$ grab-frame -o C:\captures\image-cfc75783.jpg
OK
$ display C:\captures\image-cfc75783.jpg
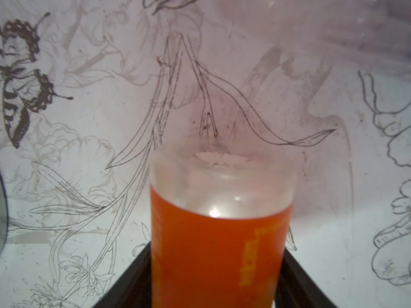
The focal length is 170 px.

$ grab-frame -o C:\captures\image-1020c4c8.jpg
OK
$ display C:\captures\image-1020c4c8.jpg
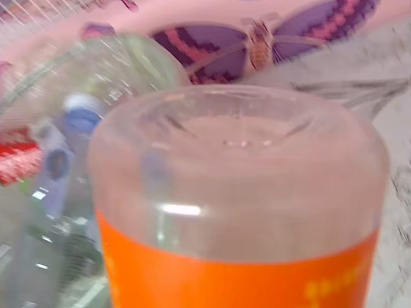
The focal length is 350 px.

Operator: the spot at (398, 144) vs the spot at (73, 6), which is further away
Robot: The spot at (398, 144)
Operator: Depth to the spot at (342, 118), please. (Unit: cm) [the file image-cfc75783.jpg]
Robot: 8.6 cm
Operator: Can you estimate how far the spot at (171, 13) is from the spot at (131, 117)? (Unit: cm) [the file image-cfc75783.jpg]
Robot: 5.9 cm
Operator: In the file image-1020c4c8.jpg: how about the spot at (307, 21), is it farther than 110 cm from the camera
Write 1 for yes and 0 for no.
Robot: 0
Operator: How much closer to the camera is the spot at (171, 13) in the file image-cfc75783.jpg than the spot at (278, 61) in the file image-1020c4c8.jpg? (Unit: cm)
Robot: 53.3 cm
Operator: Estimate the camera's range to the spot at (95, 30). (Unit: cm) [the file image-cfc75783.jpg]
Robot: 10.3 cm
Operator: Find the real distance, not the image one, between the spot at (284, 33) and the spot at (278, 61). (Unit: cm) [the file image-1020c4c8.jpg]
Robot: 5.9 cm
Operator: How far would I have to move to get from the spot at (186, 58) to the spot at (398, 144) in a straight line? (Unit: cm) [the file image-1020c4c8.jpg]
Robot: 36.1 cm
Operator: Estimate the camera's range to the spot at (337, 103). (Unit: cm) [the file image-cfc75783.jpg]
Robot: 8.5 cm
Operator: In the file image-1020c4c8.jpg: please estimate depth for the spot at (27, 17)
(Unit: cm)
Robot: 36.0 cm
